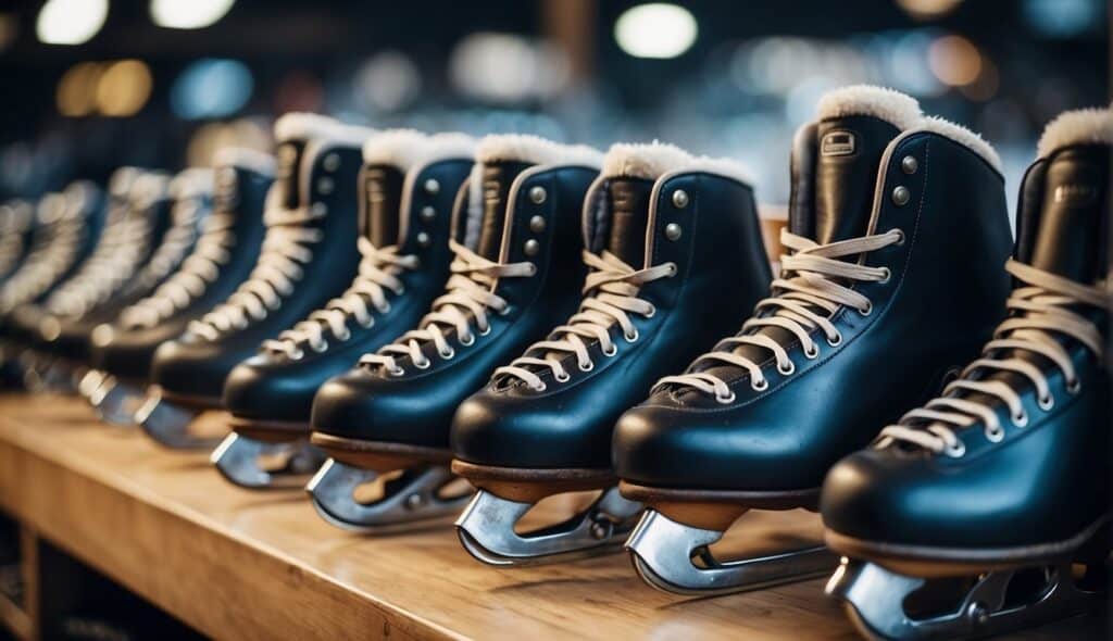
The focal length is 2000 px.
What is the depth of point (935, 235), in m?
1.091
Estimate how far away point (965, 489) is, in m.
0.935
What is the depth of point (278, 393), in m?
1.329
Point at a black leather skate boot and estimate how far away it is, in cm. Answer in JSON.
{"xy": [824, 336], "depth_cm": 107.4}
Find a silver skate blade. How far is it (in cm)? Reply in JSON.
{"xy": [728, 577], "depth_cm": 109.1}
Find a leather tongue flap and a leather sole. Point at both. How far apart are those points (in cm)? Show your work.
Leather tongue flap: at (847, 174), depth ≈ 109.3 cm
Leather sole: at (714, 503), depth ≈ 104.7 cm
Difference in the image plane ≈ 19.1 cm
Depth difference = 109.3 − 104.7 = 4.6 cm
Total distance = √(difference in the image plane² + depth difference²) = √(19.1² + 4.6²) = 19.6 cm
